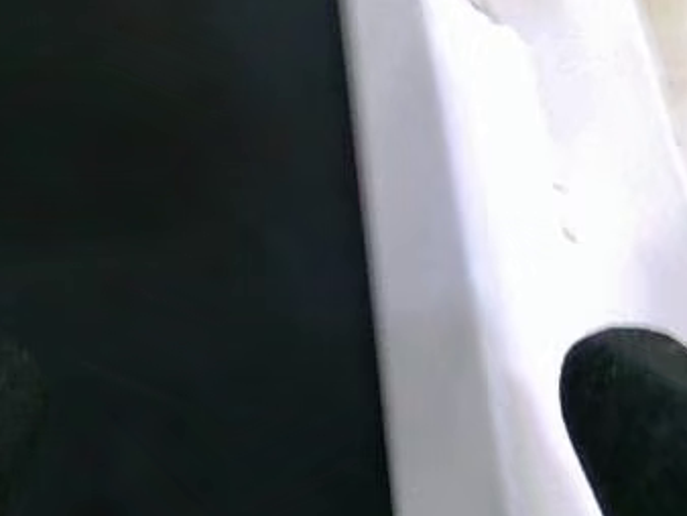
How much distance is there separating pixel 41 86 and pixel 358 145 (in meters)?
0.077

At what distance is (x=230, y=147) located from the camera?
0.626 feet

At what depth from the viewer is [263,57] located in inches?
8.00

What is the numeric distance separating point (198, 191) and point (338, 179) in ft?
0.114

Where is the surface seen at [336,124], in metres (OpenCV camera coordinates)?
(-0.002, -0.033, 0.203)

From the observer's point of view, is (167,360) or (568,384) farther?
(167,360)

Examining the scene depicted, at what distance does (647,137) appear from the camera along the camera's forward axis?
19.1 centimetres

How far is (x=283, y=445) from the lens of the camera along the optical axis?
16.7 centimetres

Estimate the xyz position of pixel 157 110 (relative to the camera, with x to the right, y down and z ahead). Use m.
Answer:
(-0.043, -0.034, 0.188)

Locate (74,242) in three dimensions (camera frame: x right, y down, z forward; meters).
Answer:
(-0.057, -0.003, 0.168)

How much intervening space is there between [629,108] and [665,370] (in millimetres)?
115

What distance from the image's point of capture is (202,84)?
0.194 m

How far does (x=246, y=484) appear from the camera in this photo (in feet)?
0.528

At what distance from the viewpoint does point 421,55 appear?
15.2 cm

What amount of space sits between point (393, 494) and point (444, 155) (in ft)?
0.240

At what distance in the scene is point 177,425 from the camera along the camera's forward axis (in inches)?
6.31

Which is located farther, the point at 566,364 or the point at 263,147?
the point at 263,147

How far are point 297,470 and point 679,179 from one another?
102 mm

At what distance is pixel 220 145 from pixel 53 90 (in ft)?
0.132

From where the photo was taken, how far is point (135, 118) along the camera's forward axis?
7.28 inches
